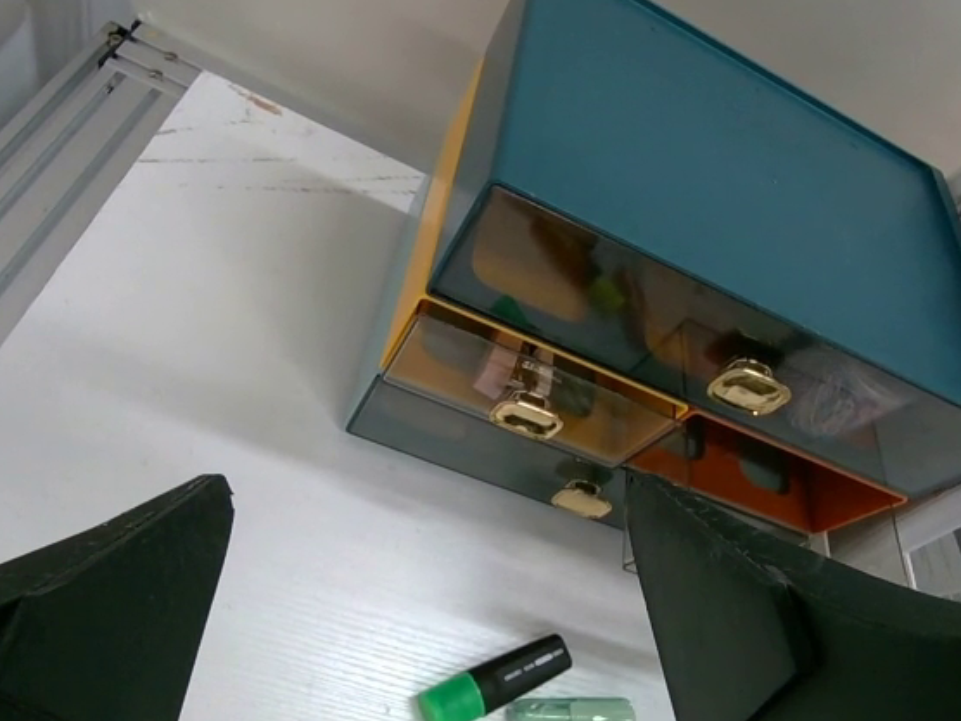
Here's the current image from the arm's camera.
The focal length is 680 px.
**Question:** With the camera turning rightward, would whatever is at the centre of the current view leave the shot later or earlier than the gold handle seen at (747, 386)?
**Answer:** earlier

**Question:** Which direction, left or right, in the camera's frame, would you tell someone to slide the gold handle so it sits level with the gripper side to side?
**Answer:** left

